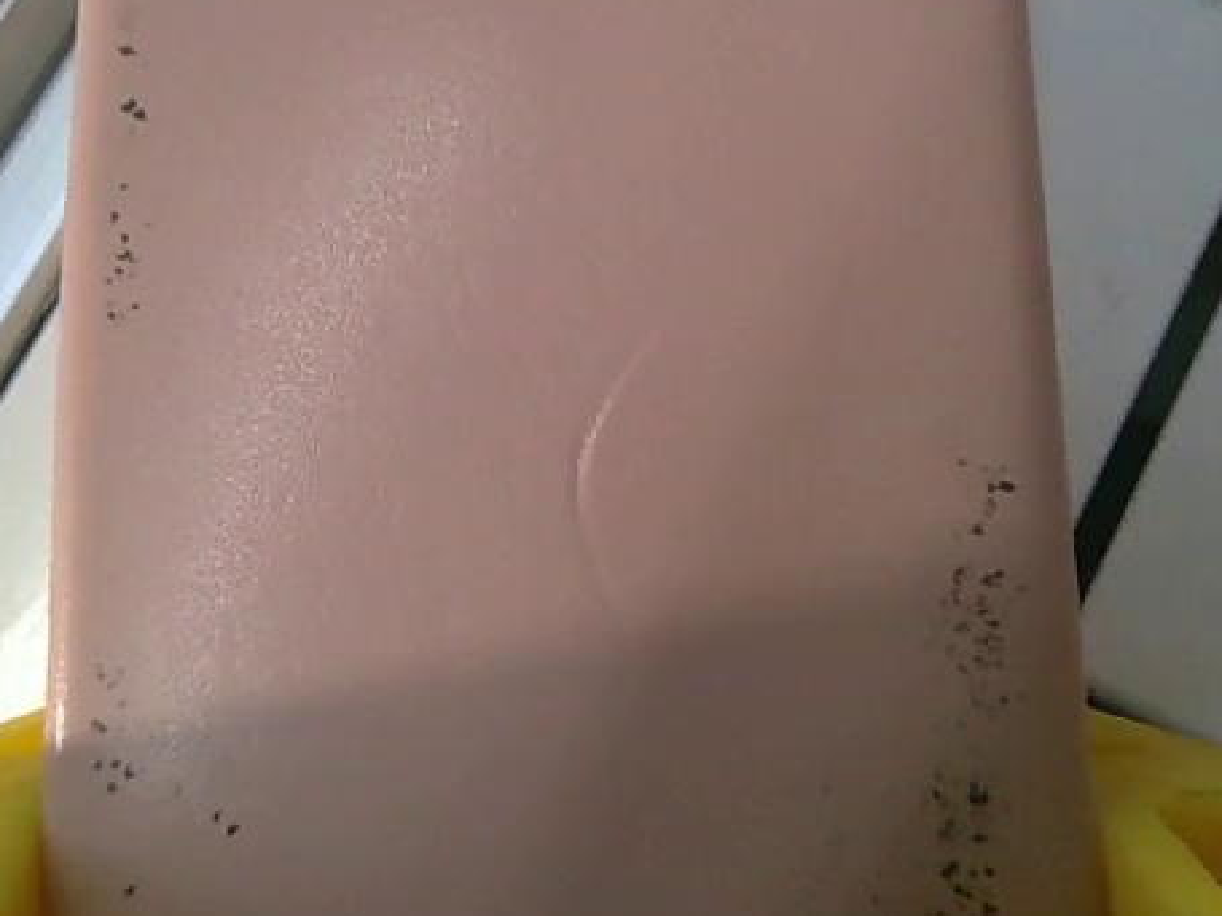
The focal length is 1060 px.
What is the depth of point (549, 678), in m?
0.06
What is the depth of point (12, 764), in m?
0.07
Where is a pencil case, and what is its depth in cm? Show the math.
Location: (565, 302)
Opposite edges: (60, 351), (1054, 351)
Span in the image = 1054 - 60 = 994 px
Physical span ~ 6.4 cm
Depth = focal length * physical span / span in the image = 1060 * 6.4 / 994 = 6.8 cm
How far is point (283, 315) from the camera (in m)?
0.07
